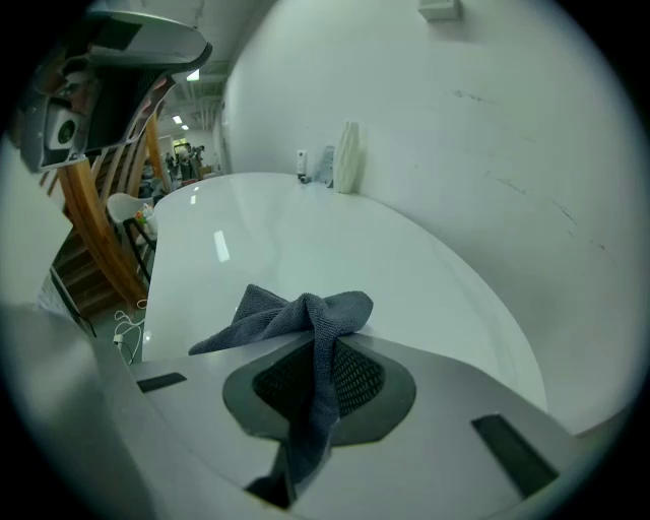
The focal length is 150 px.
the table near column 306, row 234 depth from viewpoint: 253 millimeters
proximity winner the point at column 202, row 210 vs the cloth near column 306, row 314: the cloth near column 306, row 314
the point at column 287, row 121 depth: 633 millimeters
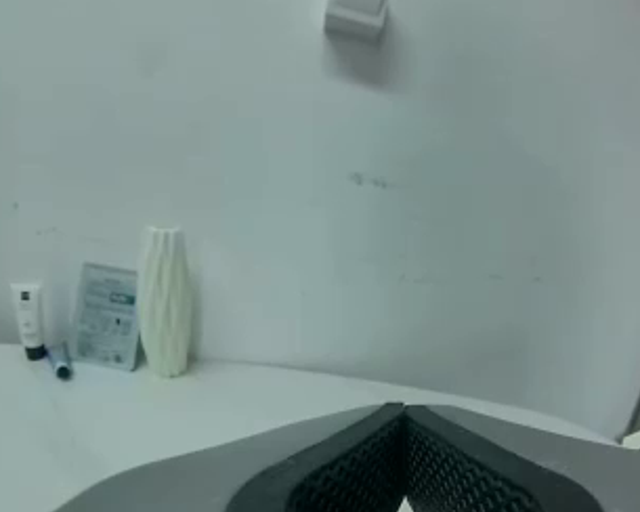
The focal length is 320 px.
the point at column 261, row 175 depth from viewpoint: 468 millimeters
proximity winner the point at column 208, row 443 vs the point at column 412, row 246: the point at column 208, row 443
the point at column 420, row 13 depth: 427 millimeters
